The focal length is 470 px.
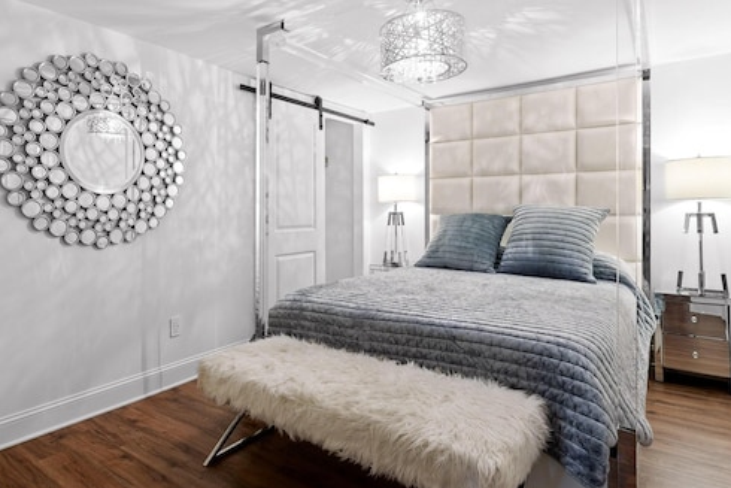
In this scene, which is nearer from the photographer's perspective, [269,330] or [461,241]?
[269,330]

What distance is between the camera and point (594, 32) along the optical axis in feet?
9.15

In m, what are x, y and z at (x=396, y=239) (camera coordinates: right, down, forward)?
(0.28, -0.05, 4.56)

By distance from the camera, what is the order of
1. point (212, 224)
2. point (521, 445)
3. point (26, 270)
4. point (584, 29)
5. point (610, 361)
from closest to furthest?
1. point (521, 445)
2. point (610, 361)
3. point (26, 270)
4. point (584, 29)
5. point (212, 224)

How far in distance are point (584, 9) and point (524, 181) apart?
1269mm

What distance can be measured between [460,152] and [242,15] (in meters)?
2.06

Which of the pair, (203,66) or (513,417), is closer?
(513,417)

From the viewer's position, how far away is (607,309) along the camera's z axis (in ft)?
7.13

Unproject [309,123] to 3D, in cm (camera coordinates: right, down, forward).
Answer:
(-48, -102, 394)

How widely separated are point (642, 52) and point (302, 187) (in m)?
2.48

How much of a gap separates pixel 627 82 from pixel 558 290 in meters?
1.28

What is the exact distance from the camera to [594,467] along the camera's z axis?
1.51 m

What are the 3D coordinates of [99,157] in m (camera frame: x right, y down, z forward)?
(-1.48, -0.48, 2.49)

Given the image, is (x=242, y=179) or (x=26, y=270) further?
(x=242, y=179)

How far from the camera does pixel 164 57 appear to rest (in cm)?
285

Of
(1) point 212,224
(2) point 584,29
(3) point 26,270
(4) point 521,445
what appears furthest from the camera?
(1) point 212,224

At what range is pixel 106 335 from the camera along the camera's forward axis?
2.63 m

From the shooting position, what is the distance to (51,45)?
7.50ft

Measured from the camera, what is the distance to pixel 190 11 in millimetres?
2356

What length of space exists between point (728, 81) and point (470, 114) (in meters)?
1.60

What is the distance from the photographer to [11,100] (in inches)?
82.8

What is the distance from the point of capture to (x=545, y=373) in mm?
1646

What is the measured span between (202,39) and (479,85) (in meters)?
2.09
